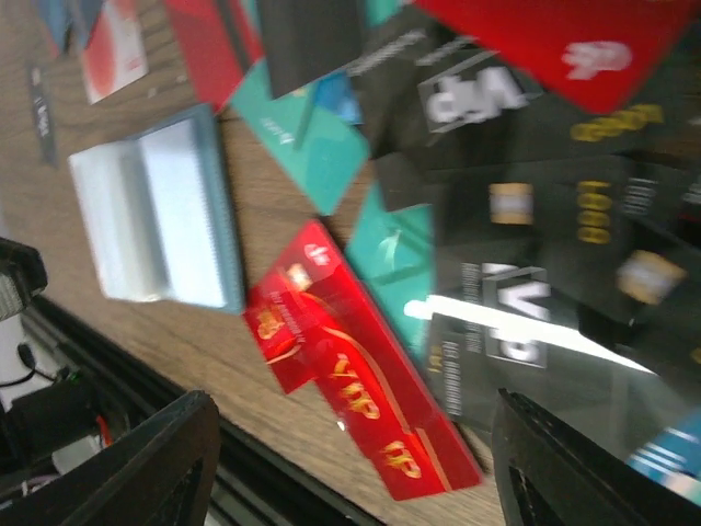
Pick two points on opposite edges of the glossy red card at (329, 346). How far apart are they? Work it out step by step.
Physical size: about 11.6 cm
Edges: (275, 263), (426, 494)
Size in the image = sqrt((426 - 275)^2 + (494 - 263)^2) = 276 px
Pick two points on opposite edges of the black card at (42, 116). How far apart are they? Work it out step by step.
Physical size: about 8.0 cm
Edges: (33, 64), (51, 163)
Size in the image = sqrt((51 - 33)^2 + (163 - 64)^2) = 101 px
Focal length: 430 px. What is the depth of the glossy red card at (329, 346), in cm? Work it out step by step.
Depth = focal length * physical size / size in the image = 430 * 11.6 / 276 = 18.1 cm
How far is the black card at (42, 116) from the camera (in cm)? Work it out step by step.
Depth = focal length * physical size / size in the image = 430 * 8.0 / 101 = 34.1 cm
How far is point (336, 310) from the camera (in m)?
0.17
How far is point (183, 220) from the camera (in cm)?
22.9
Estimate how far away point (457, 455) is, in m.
0.15
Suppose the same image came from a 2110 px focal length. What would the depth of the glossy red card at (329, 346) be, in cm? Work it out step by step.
Depth = focal length * physical size / size in the image = 2110 * 11.6 / 276 = 88.7 cm
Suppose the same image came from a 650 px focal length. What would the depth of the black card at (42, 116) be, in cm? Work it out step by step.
Depth = focal length * physical size / size in the image = 650 * 8.0 / 101 = 51.5 cm
